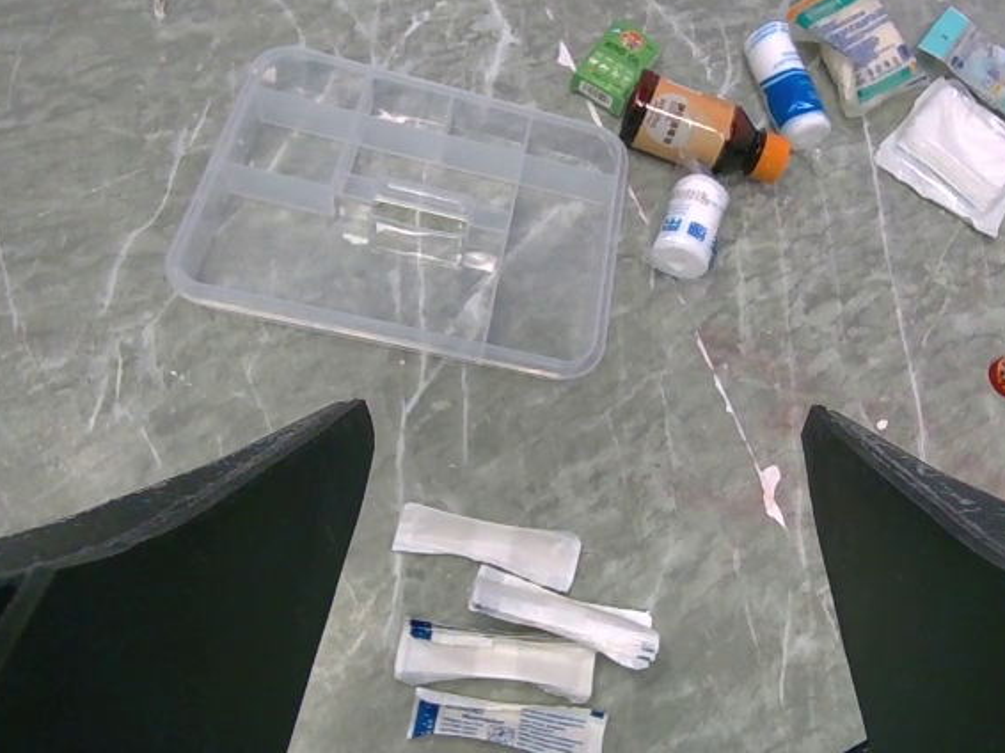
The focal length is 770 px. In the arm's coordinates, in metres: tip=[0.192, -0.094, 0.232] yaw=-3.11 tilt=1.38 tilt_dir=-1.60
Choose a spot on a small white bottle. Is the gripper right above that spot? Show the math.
Small white bottle: at (682, 247)
Where the gripper would land: (475, 589)
Offset right in the picture ≈ 0.093 m
Offset up in the picture ≈ 0.178 m
Picture right, in the arm's axes = (cos(yaw), sin(yaw)) = (cos(-3.11), sin(-3.11)) = (-1.000, -0.032)
Picture up, in the arm's axes = (-sin(yaw), cos(yaw)) = (0.032, -1.000)
Move = offset right × picture right + offset up × picture up = 0.093 × (-1.000, -0.032) + 0.178 × (0.032, -1.000) = (-0.087, -0.181) m
Target = tip + move = (0.192, -0.094) + (-0.087, -0.181) = (0.105, -0.275) m
Distance to move = √((-0.087)² + (-0.181)²) = 0.201 m
Lined up (within 0.02 m)? 0.201 ≥ 0.02, so no
